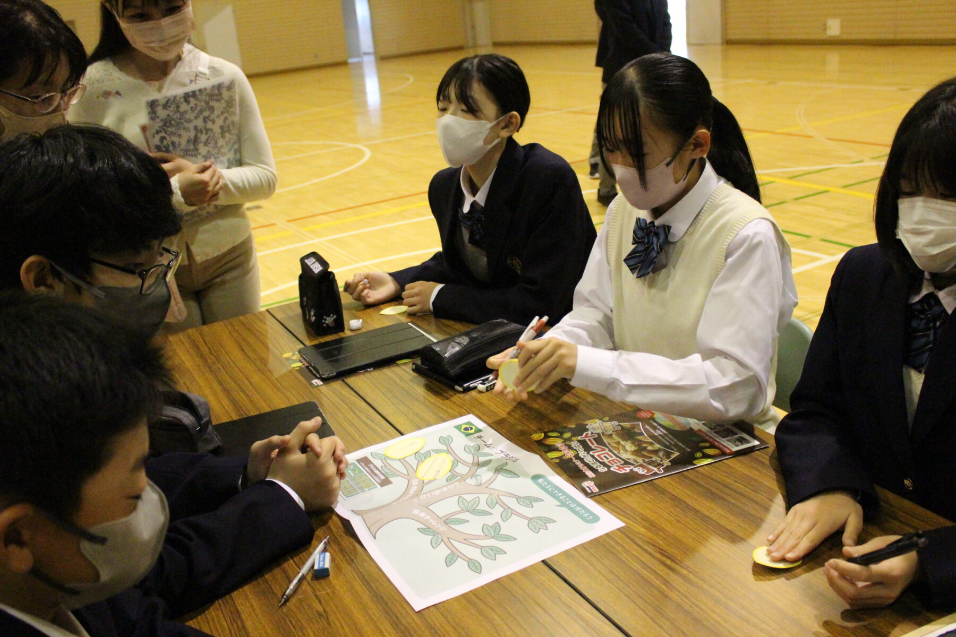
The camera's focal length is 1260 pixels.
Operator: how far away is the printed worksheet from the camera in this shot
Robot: around 1.68 metres
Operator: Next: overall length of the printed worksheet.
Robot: around 0.38 metres
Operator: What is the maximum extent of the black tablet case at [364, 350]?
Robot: around 0.23 metres
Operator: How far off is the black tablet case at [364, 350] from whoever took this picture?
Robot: around 2.20 metres
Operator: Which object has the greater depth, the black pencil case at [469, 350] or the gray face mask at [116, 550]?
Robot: the black pencil case
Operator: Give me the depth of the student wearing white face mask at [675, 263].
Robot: around 1.97 metres
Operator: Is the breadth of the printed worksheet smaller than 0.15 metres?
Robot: no
